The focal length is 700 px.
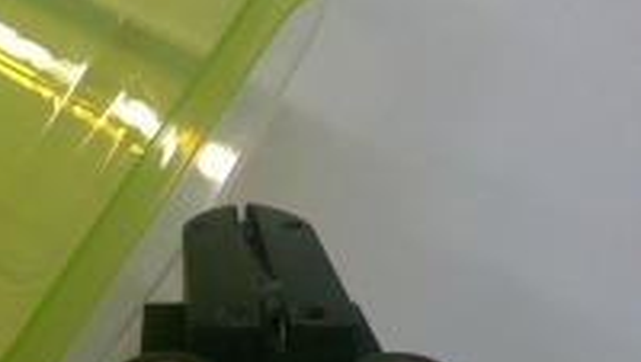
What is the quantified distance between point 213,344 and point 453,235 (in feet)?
0.342

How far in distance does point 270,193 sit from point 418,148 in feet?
0.124

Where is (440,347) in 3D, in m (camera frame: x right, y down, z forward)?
(0.026, 0.038, 0.163)

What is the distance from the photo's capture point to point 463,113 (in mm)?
184

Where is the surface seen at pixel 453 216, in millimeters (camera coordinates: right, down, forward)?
(30, 9, 175)

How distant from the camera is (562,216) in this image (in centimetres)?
17.6

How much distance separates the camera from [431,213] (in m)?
0.175

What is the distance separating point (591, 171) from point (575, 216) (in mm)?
12

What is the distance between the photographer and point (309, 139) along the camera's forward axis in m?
0.180

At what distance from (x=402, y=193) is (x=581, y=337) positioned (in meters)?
0.050

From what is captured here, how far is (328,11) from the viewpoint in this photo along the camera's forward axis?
19.3 centimetres

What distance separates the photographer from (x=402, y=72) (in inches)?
7.39

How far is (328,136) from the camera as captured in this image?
0.593 feet

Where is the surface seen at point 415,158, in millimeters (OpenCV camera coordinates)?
(22, -5, 179)

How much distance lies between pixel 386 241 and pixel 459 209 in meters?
0.019

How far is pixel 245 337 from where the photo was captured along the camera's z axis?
0.079 metres

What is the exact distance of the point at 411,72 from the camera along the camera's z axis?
188 mm
